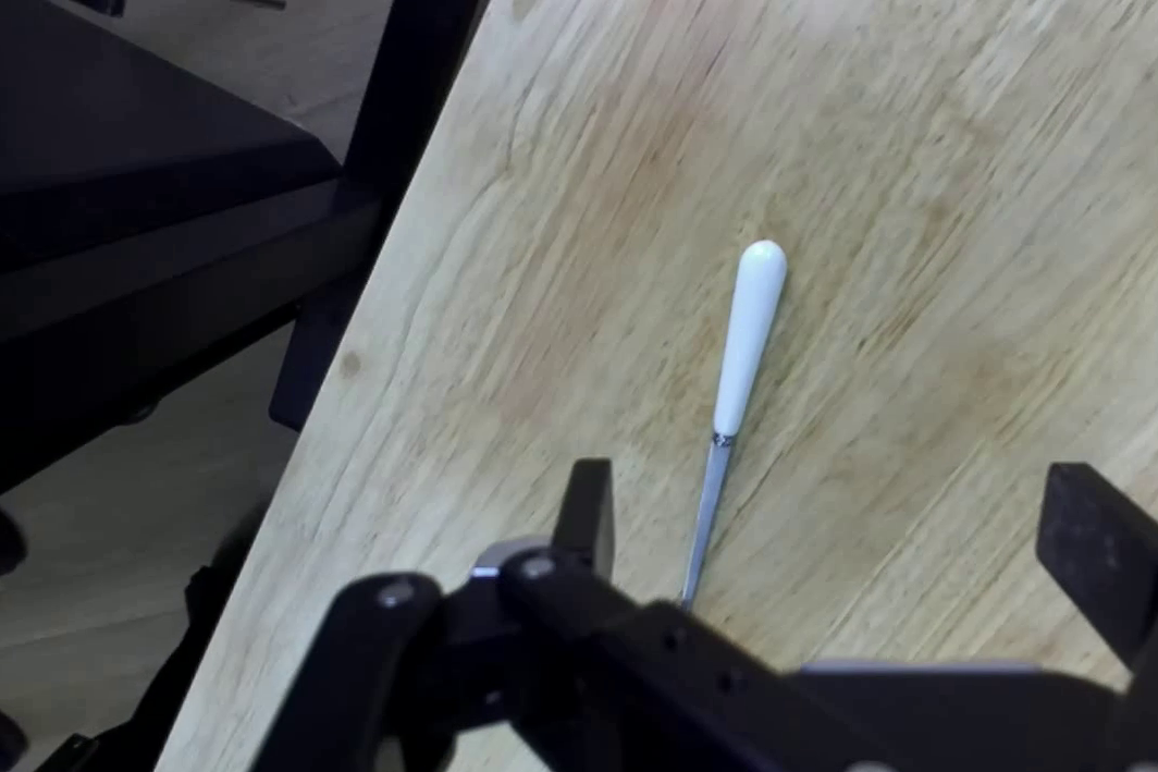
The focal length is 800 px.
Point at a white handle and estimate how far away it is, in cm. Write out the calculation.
Position in the image: (762, 259)
Edges: (732, 434), (767, 240)
Span in pixels = sqrt((767 - 732)**2 + (434 - 240)**2) = 197 px
Real span ~ 6.0 cm
Distance = focal length * real span / span in pixels = 800 * 6.0 / 197 = 24.4 cm
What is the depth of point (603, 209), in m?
0.233
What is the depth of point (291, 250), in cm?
69.9
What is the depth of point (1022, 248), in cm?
23.0
